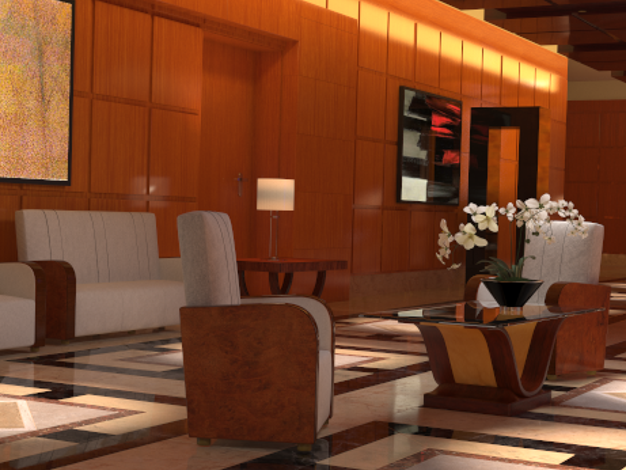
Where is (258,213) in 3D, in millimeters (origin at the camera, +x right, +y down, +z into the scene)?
(-568, -220, 12571)

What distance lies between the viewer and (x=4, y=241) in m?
8.86

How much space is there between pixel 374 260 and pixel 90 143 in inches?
216

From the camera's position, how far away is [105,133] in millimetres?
9859

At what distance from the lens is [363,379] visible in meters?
7.08

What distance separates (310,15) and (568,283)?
605 centimetres

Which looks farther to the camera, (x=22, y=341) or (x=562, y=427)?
(x=22, y=341)

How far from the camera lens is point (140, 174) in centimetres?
1030

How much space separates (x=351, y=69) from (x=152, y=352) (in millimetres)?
6104

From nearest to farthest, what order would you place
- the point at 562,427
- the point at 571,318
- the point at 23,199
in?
the point at 562,427, the point at 571,318, the point at 23,199

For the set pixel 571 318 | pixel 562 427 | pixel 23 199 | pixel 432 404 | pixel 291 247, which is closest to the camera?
pixel 562 427

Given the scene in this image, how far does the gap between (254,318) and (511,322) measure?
137cm

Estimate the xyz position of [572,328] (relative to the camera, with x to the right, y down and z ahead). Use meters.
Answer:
(1.58, 0.57, 7.34)

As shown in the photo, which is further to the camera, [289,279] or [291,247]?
[291,247]

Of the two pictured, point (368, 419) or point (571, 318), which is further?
point (571, 318)

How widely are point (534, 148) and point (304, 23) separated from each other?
4.94m

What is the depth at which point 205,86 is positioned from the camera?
11.8 m

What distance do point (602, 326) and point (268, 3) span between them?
5.58 metres

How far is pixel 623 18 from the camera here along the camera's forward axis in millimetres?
13669

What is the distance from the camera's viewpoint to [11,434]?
16.7 feet

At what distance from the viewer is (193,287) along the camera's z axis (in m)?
4.97

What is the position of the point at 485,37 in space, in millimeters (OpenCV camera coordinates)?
(2516, -2883, 17589)

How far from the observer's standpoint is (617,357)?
8.62m
